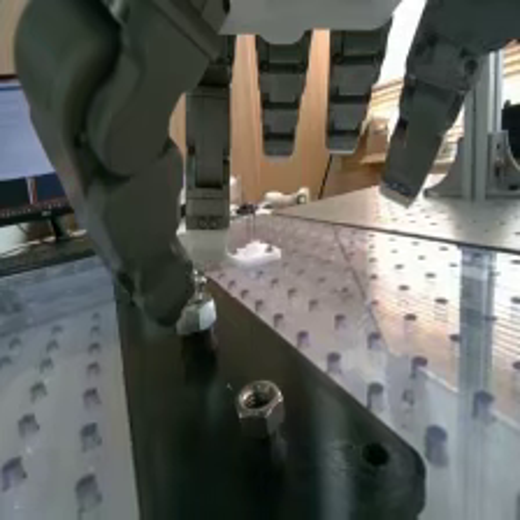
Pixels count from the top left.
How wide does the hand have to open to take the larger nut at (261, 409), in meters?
I'd estimate 0.012 m.
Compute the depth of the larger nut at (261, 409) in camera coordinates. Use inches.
It's about 3.3 in away.
